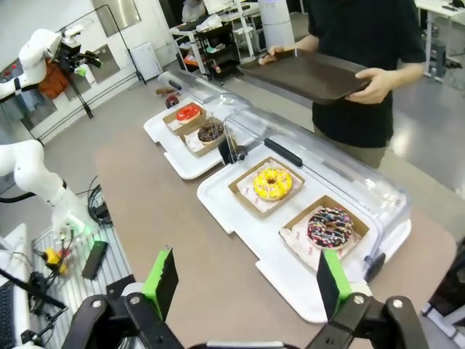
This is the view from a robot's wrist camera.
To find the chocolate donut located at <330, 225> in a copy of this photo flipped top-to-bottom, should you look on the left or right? right
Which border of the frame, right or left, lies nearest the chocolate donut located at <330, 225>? right
